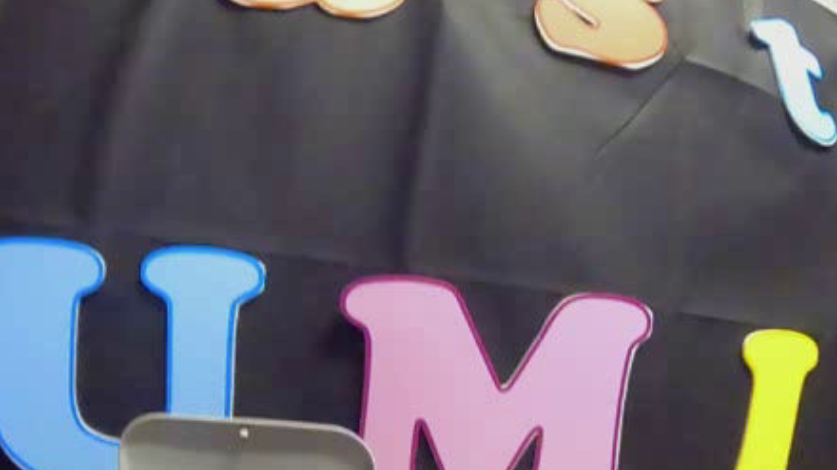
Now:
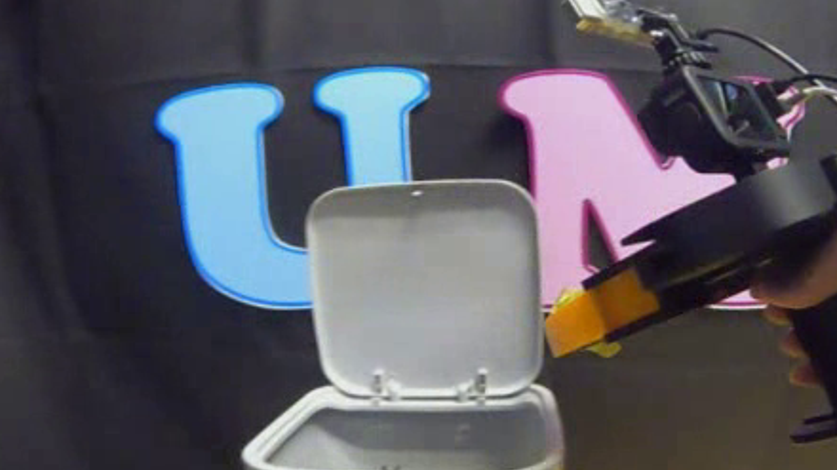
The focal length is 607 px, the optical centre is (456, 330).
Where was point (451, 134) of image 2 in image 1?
[283, 336]
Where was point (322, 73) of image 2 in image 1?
[153, 244]
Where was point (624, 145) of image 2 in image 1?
[465, 365]
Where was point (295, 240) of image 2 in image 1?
[105, 432]
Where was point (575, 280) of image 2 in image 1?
out of view
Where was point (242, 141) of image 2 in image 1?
[57, 310]
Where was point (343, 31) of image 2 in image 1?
[185, 194]
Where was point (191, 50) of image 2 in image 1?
[20, 185]
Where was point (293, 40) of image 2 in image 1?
[130, 197]
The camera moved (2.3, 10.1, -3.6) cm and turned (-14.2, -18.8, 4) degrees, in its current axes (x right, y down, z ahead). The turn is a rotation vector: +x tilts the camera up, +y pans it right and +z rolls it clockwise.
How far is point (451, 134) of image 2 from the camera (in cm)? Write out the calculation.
Match in image 1: (283, 336)
Lens distortion: too large to triangulate
Depth ≈ 66.5 cm
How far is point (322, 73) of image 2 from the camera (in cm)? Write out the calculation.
Match in image 1: (153, 244)
Lens distortion: too large to triangulate
Depth ≈ 63.9 cm
